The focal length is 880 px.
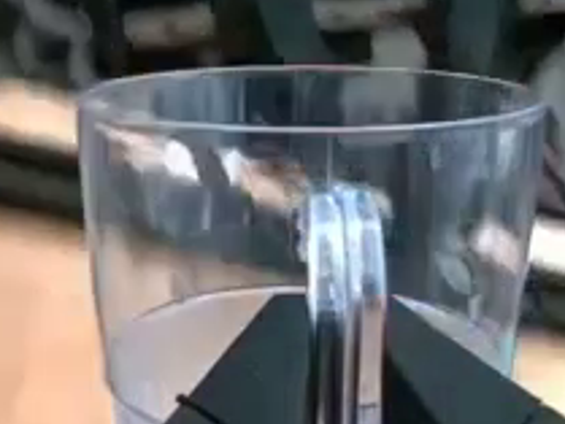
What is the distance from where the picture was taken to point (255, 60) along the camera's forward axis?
0.295 m

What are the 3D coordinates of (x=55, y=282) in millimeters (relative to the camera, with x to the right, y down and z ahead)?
(-143, 44, 545)

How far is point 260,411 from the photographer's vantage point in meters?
0.073

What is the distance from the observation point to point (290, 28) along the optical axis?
0.290 meters

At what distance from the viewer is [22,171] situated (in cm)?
60.4

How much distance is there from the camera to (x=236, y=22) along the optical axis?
0.292 meters

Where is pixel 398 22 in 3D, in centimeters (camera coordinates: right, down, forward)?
(4.2, -6.9, 31.9)

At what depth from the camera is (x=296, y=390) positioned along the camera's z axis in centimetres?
7.7

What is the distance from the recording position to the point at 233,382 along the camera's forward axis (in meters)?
0.078

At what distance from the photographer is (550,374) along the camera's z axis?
65.2 cm

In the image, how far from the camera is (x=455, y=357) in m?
0.085

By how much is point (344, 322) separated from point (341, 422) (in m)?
0.011

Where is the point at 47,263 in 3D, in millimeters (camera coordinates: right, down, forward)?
(-152, 33, 557)
